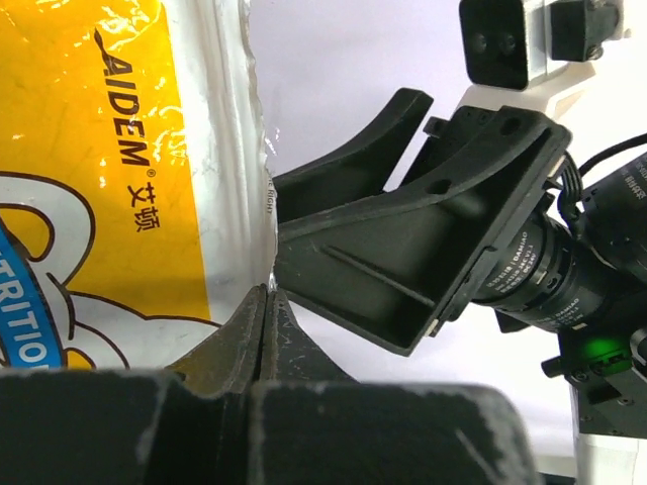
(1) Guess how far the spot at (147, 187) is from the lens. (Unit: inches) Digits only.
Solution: 4.5
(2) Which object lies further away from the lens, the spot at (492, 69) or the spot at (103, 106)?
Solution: spot at (492, 69)
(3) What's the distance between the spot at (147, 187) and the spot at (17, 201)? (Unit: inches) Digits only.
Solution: 1.3
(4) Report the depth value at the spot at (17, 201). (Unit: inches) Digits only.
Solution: 4.1
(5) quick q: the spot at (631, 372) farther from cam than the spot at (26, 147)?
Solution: Yes.
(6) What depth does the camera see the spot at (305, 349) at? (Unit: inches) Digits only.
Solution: 3.6
